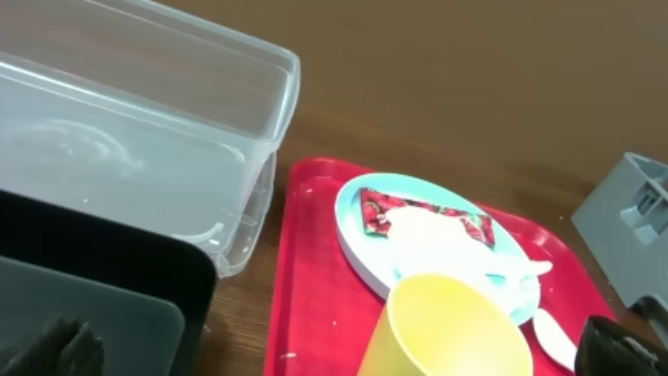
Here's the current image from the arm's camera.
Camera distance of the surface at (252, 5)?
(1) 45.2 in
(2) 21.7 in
(2)
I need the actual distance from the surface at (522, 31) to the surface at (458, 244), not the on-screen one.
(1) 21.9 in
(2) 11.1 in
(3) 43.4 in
(2)
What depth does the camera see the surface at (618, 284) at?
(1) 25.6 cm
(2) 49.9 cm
(2)
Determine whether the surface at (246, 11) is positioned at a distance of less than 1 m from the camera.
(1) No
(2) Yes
(2)
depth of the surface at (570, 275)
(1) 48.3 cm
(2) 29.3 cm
(1)
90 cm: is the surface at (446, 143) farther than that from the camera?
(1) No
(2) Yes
(1)
